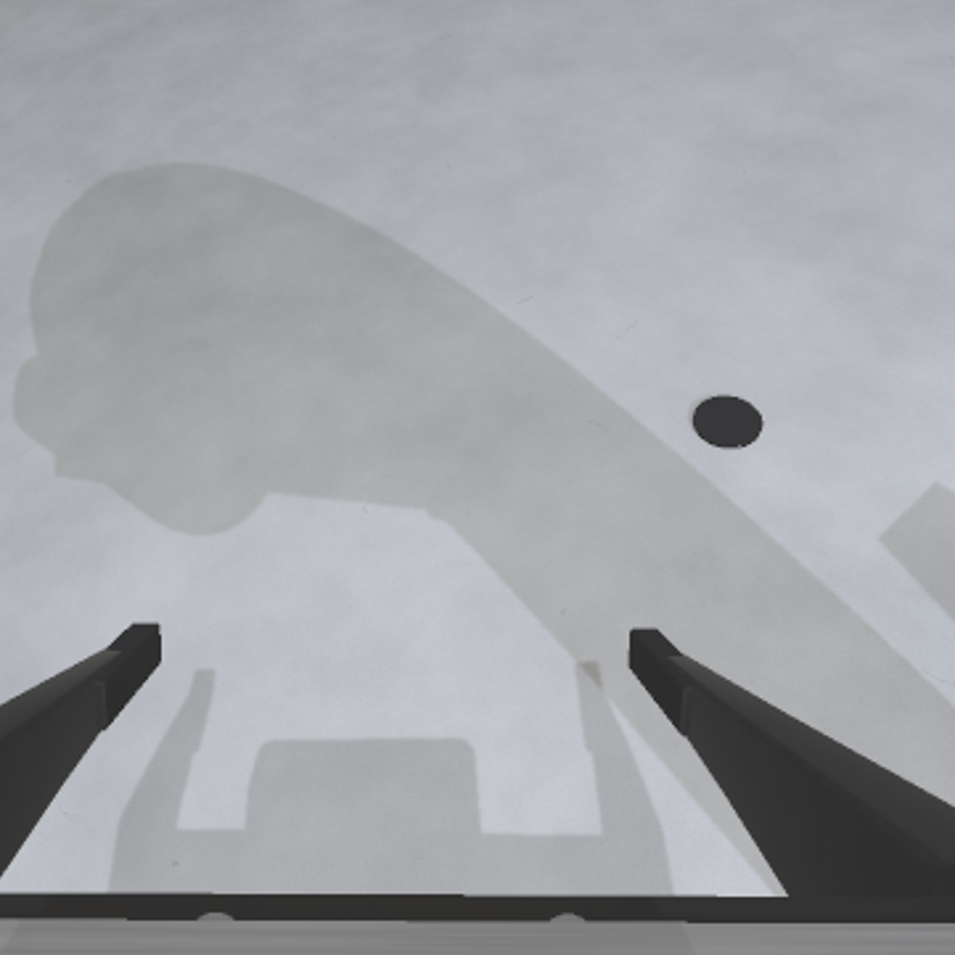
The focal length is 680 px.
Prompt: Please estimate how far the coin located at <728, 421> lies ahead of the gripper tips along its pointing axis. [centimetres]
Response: 9.2 cm

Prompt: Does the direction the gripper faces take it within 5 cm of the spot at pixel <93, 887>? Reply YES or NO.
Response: NO

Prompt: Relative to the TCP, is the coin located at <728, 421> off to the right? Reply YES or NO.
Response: YES

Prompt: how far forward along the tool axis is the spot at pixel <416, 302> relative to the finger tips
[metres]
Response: 0.166 m

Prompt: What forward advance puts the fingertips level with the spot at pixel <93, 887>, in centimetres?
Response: 2.2 cm

